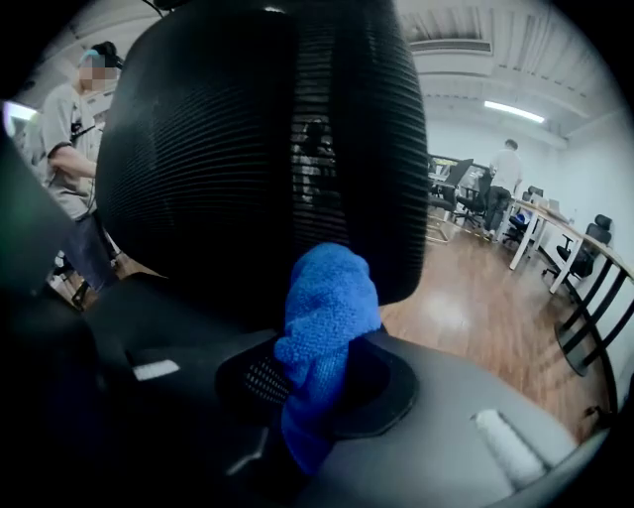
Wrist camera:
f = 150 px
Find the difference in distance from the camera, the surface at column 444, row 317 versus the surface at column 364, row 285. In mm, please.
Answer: The offset in depth of the surface at column 444, row 317 relative to the surface at column 364, row 285 is 614 mm.
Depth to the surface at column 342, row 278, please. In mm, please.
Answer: The distance between the lens and the surface at column 342, row 278 is 90 mm.
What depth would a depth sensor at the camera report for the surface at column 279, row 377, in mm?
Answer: In camera coordinates, the surface at column 279, row 377 has a depth of 84 mm.
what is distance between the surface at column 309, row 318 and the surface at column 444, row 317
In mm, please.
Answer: The straight-line distance between the surface at column 309, row 318 and the surface at column 444, row 317 is 1041 mm.
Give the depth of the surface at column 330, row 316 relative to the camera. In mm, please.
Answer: The estimated depth of the surface at column 330, row 316 from the camera is 80 mm.
